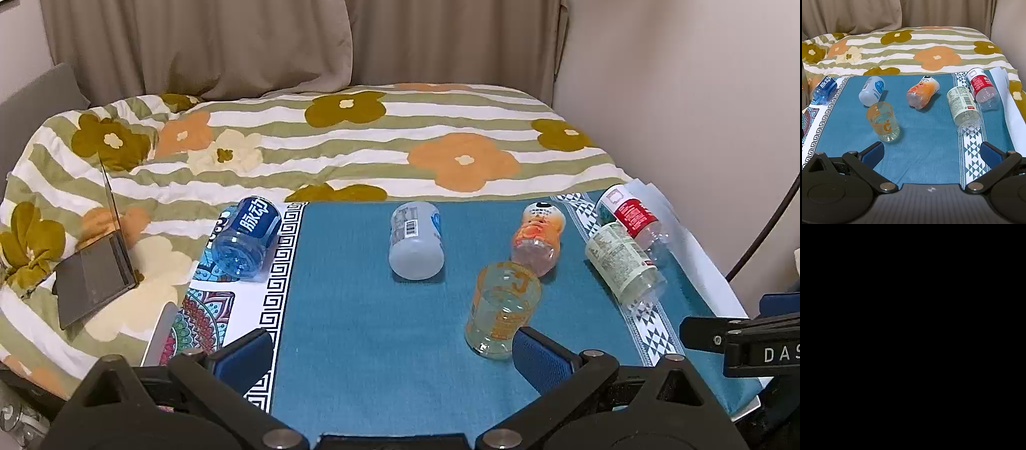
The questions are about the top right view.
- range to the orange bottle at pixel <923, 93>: 36.6 centimeters.
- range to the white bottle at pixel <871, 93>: 38.7 centimeters.
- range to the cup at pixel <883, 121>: 29.7 centimeters.
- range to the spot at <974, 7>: 111.3 centimeters.
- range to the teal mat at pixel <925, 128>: 36.2 centimeters.
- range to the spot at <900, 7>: 106.3 centimeters.
